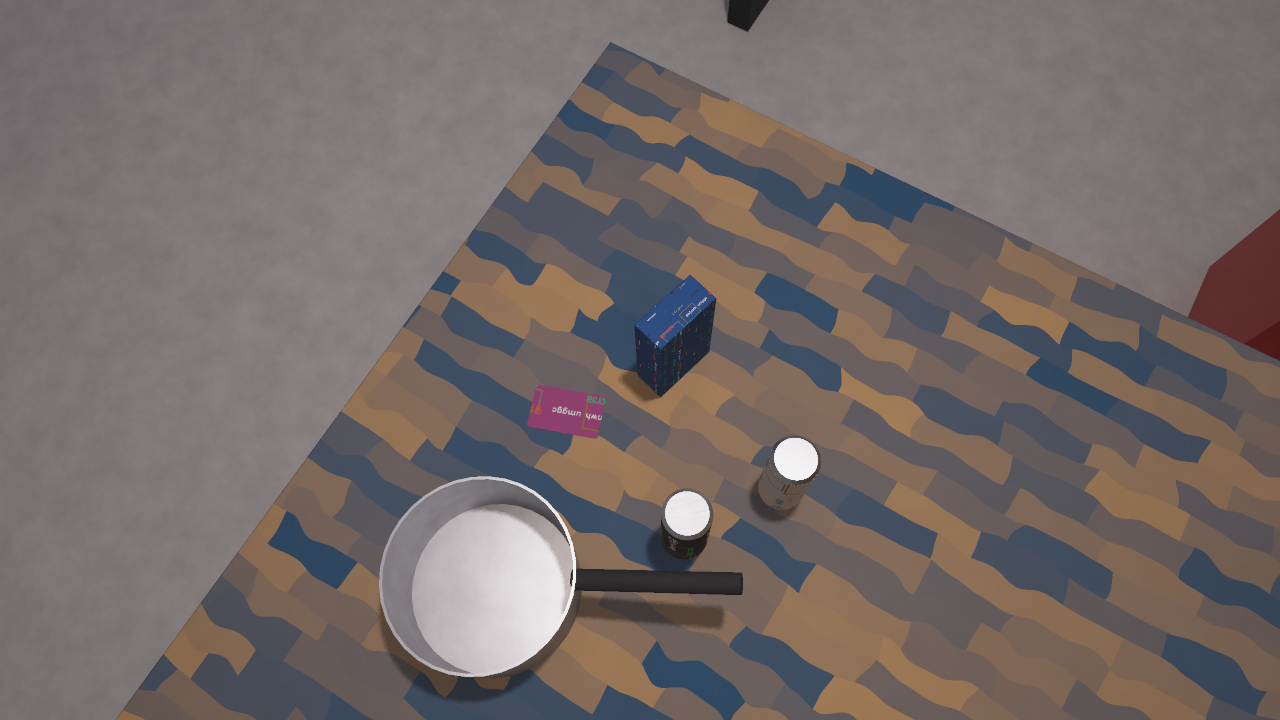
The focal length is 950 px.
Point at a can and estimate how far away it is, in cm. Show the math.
Location: (789, 472)
Edges: (767, 462), (810, 483)
Apparent span = √((810 − 767)² + (483 − 462)²) = 48 px
True span ≈ 4.8 cm
Distance from the camera = focal length × true span ÷ apparent span = 950 × 4.8 ÷ 48 = 95.0 cm
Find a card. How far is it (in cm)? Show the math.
Location: (566, 411)
Edges: (532, 405), (601, 417)
Apparent span = √((601 − 532)² + (417 − 405)²) = 70 px
True span ≈ 8.5 cm
Distance from the camera = focal length × true span ÷ apparent span = 950 × 8.5 ÷ 70 = 115.4 cm
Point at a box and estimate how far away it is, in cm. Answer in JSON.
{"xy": [674, 335], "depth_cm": 99.8}
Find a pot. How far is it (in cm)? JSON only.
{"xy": [499, 579], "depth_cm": 106.8}
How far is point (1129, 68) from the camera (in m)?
2.197
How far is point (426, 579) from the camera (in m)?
1.069
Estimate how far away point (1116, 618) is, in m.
1.043
